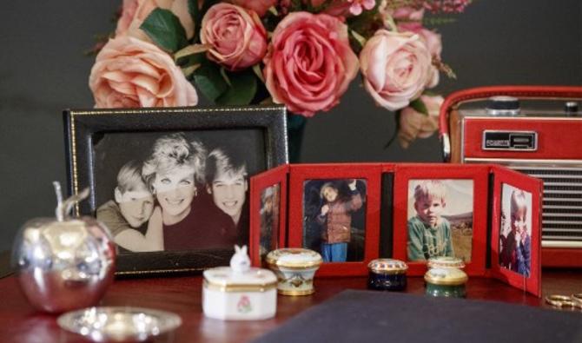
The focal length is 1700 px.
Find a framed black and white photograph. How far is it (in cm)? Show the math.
Pixel: (173, 180)
Edge pixels: (70, 190), (286, 161)
Apparent size = √((286 − 70)² + (190 − 161)²) = 218 px
Real size ≈ 19.9 cm
Distance from the camera = focal length × real size ÷ apparent size = 1700 × 19.9 ÷ 218 = 155.2 cm
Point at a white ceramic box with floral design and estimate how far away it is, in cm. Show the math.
Pixel: (239, 293)
Edge pixels: (202, 293), (276, 295)
Apparent size = √((276 − 202)² + (295 − 293)²) = 74 px
Real size ≈ 6.2 cm
Distance from the camera = focal length × real size ÷ apparent size = 1700 × 6.2 ÷ 74 = 142.4 cm
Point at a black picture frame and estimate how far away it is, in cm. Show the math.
Pixel: (164, 123)
Edge pixels: (69, 186), (286, 134)
Apparent size = √((286 − 69)² + (186 − 134)²) = 223 px
Real size ≈ 20.4 cm
Distance from the camera = focal length × real size ÷ apparent size = 1700 × 20.4 ÷ 223 = 155.5 cm
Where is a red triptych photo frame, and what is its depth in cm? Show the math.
Pixel: (401, 210)
Edge pixels: (250, 200), (539, 226)
Apparent size = √((539 − 250)² + (226 − 200)²) = 290 px
Real size ≈ 27.0 cm
Distance from the camera = focal length × real size ÷ apparent size = 1700 × 27.0 ÷ 290 = 158.3 cm
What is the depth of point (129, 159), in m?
1.540
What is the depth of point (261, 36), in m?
1.654
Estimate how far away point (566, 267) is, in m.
1.636
